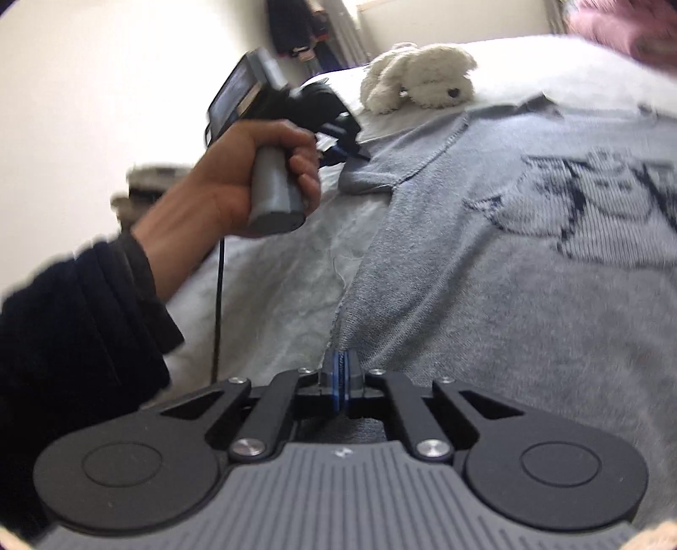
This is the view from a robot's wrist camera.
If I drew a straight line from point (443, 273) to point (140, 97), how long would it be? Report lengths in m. 1.896
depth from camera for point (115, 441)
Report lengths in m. 0.050
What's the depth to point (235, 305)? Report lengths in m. 0.279
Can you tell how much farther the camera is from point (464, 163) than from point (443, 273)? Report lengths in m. 0.090
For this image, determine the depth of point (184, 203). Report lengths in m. 0.213
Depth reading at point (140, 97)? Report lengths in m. 1.274
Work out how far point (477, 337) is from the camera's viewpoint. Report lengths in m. 0.161
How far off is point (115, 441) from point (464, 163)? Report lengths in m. 0.343
